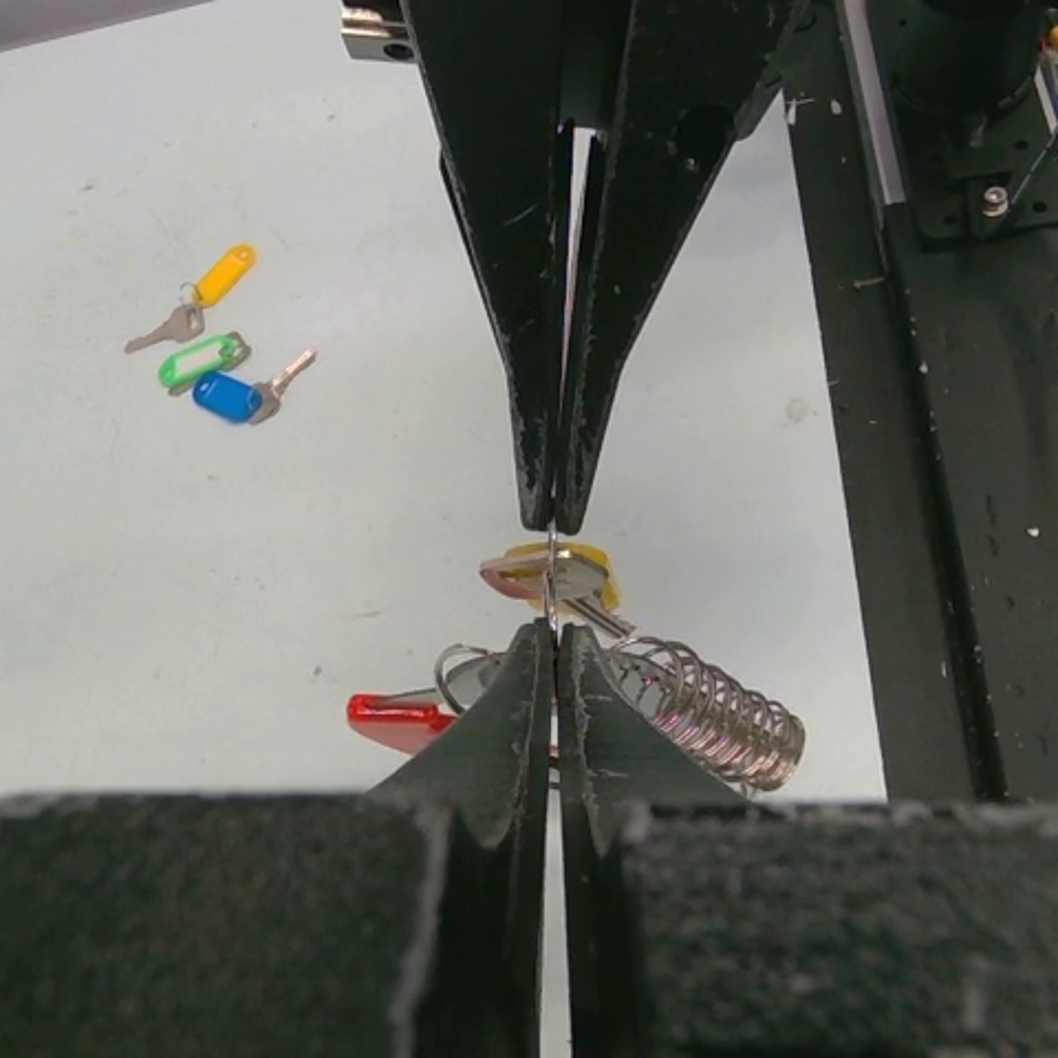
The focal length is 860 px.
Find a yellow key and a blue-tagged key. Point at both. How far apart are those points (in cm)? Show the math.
Yellow key: at (236, 263), depth ≈ 52.6 cm
Blue-tagged key: at (221, 395), depth ≈ 48.1 cm
Difference across the image ≈ 8.9 cm
Depth difference = 52.6 - 48.1 = 4.5 cm
Total distance = sqrt(difference across the image^2 + depth difference^2) = sqrt(8.9^2 + 4.5^2) = 10.0 cm
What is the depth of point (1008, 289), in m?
0.40
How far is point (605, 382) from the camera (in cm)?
14.4
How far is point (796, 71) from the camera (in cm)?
49.5
